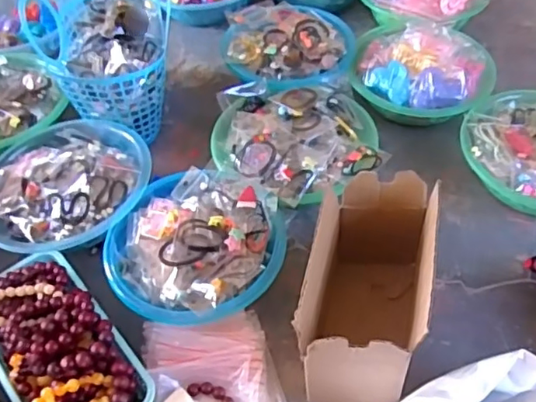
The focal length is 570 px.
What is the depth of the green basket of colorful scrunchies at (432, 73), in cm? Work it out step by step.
Edge pixels: (350, 73), (496, 73)
Real span ≈ 24.5 cm
Apparent span = 496 − 350 = 146 px
Depth = focal length × real span / apparent span = 570 × 24.5 / 146 = 95.7 cm
